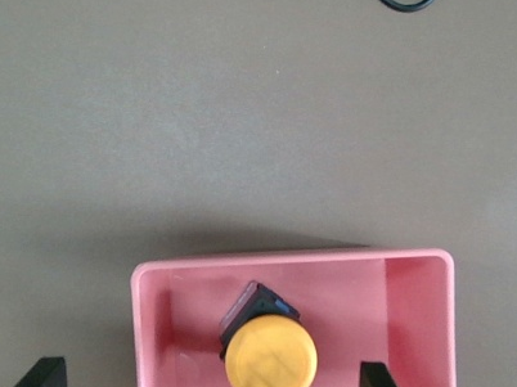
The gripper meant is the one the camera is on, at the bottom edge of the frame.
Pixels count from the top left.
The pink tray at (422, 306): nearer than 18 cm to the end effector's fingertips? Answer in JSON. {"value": true}
